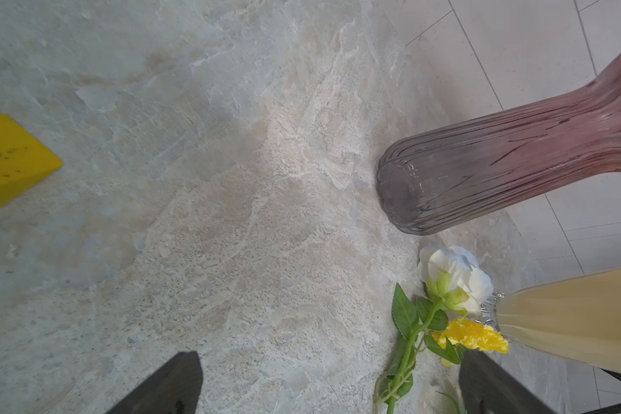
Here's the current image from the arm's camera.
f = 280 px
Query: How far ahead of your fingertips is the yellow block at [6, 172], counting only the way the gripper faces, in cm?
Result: Approximately 4.1 centimetres.
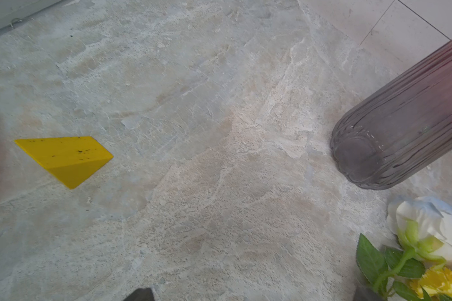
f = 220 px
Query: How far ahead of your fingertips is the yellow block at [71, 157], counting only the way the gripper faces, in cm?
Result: Approximately 9.0 centimetres.
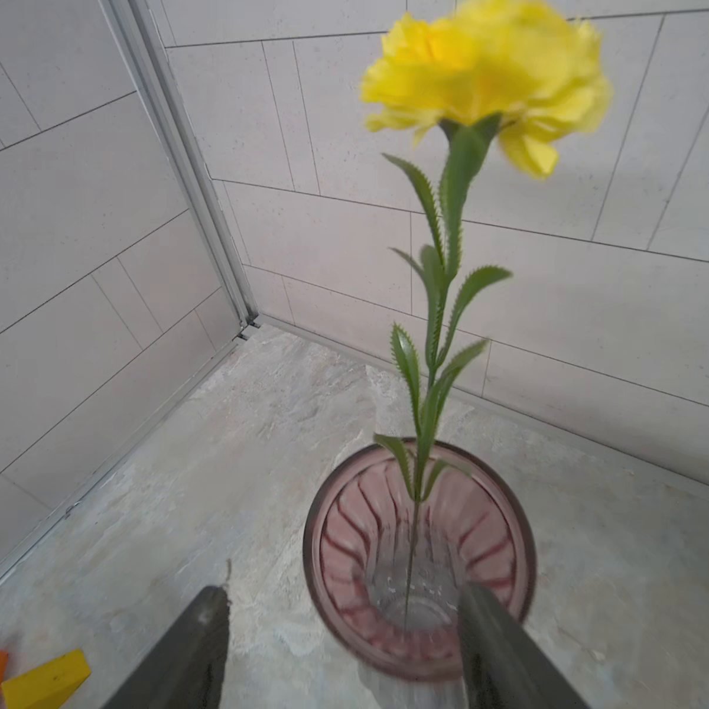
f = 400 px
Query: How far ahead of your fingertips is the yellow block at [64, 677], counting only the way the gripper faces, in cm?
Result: Approximately 14.0 centimetres.
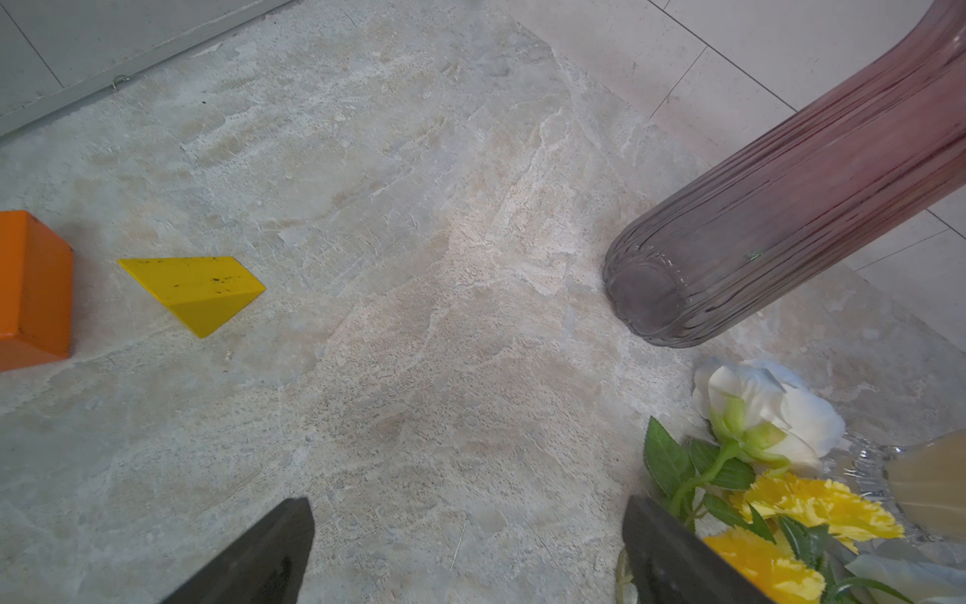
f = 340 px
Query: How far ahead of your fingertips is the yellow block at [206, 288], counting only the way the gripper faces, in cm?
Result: Approximately 9.4 centimetres.
